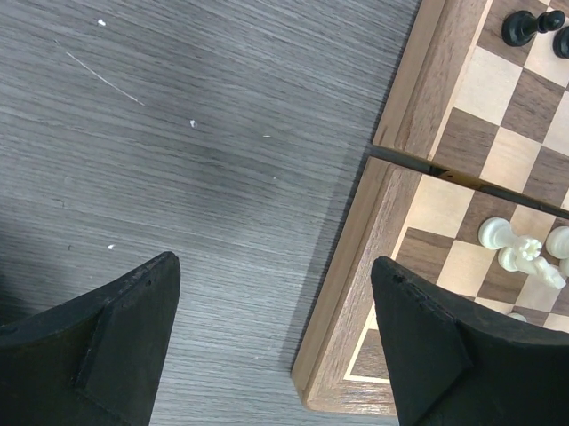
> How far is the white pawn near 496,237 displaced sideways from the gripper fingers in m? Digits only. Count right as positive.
0.116
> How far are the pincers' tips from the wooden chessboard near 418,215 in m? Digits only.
0.086
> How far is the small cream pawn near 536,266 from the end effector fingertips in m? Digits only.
0.138
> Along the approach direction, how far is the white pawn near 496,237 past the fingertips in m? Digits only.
0.038
